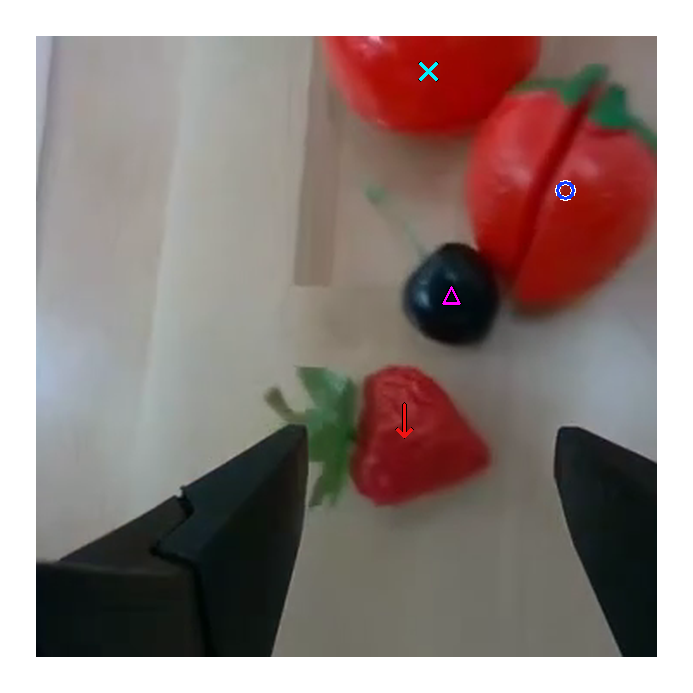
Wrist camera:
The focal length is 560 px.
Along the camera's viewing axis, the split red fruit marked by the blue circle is 109 mm out.
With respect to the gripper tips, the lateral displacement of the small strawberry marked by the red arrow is 5 mm left.
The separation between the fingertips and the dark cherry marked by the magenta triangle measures 38 mm.
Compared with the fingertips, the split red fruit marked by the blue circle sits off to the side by 26 mm right.
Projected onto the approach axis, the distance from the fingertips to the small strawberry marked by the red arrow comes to 13 mm.
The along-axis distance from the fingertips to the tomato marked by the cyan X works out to 42 mm.
